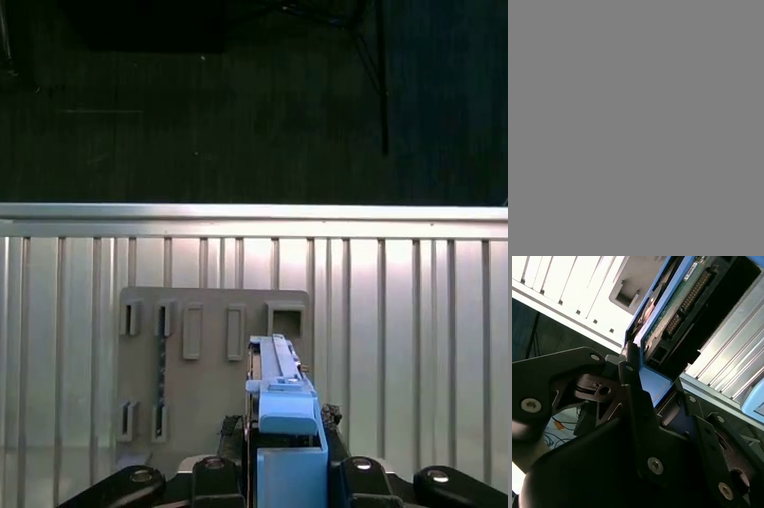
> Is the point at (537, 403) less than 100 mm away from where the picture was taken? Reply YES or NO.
YES
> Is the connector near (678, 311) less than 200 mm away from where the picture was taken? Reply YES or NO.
YES
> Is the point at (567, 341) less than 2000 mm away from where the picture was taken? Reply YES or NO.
YES
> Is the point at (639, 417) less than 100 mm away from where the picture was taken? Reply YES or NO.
YES
